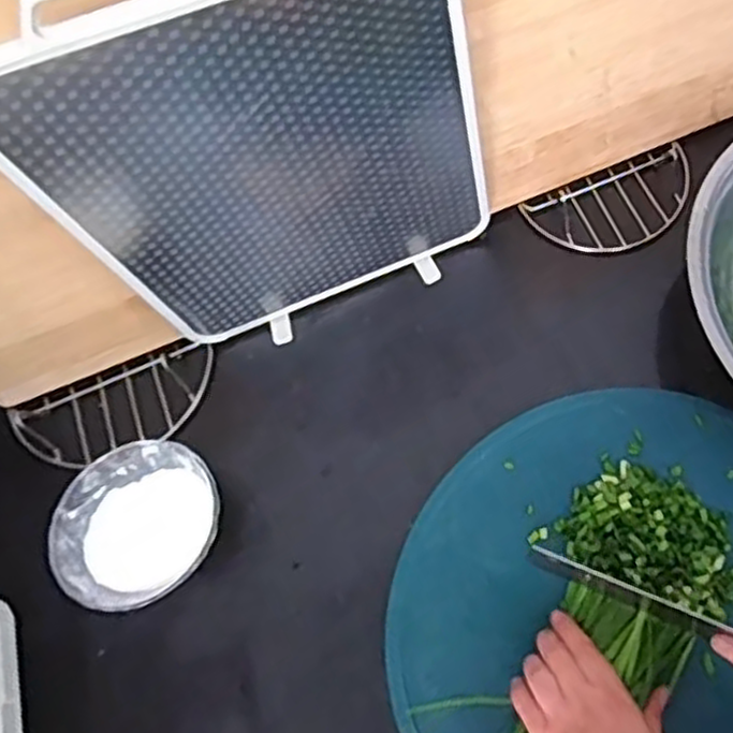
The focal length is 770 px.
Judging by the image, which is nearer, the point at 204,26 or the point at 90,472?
the point at 204,26

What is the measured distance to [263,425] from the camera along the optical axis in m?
0.712

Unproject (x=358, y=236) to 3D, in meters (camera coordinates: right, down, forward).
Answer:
(-0.002, -0.115, 0.678)

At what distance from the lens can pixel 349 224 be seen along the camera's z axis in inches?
25.74

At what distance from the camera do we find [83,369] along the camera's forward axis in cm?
73.3

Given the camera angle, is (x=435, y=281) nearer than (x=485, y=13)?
No

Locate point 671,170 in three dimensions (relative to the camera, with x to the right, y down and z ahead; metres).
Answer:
(0.302, -0.195, 0.706)

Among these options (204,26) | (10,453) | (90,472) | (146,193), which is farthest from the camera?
(10,453)

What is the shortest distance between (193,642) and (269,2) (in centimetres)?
49.1

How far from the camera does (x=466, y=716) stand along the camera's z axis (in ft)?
1.922

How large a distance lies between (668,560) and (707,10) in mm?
463

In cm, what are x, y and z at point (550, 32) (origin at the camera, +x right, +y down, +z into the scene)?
(14.7, -26.9, 57.7)

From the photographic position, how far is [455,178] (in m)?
0.635

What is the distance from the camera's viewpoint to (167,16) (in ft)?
1.382

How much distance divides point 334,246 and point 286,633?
313mm

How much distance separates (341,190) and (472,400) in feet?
0.726

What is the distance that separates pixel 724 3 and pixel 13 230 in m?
0.597

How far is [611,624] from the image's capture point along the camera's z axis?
21.96 inches

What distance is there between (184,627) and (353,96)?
1.437 feet

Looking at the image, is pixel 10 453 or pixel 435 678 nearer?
pixel 435 678

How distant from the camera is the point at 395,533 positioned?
667 millimetres

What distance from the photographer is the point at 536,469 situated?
634 millimetres

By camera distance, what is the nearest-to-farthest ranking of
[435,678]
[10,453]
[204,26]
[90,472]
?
1. [204,26]
2. [435,678]
3. [90,472]
4. [10,453]
